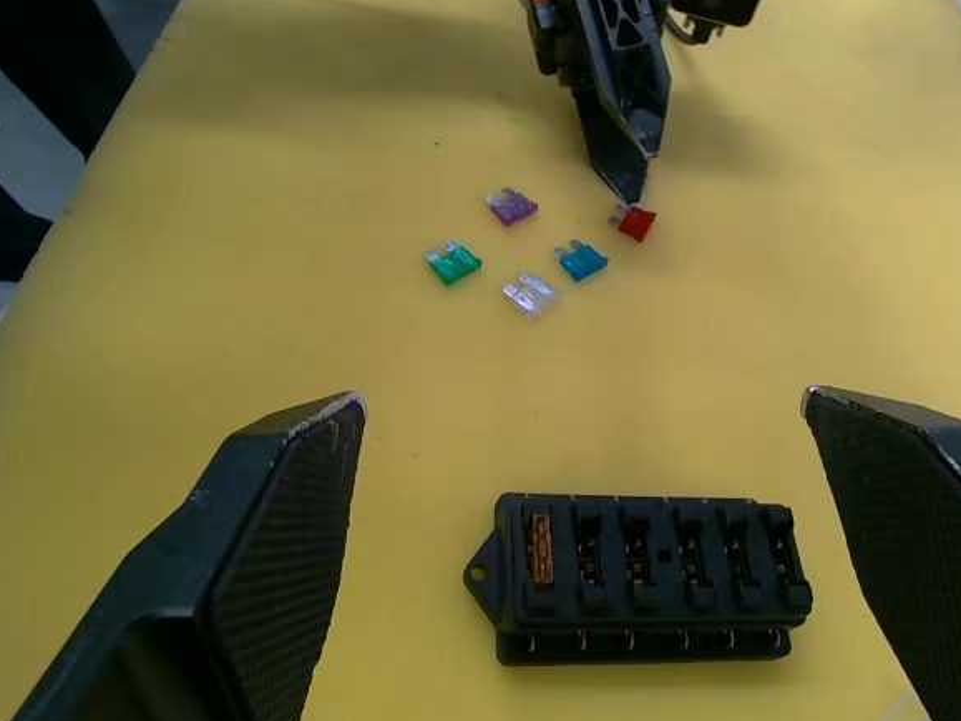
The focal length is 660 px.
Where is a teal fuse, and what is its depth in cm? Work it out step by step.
Location: (452, 264)
Edge pixels: (433, 271), (469, 250)
Span in the image = sqrt((469 - 433)^2 + (271 - 250)^2) = 42 px
Physical span ≈ 1.7 cm
Distance = focal length * physical span / span in the image = 660 * 1.7 / 42 = 26.7 cm
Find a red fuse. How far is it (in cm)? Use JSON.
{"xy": [636, 223], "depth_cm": 28.8}
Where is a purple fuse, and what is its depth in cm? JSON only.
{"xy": [512, 206], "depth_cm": 28.4}
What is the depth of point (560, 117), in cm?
32.2
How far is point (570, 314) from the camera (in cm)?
26.1
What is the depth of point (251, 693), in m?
0.063
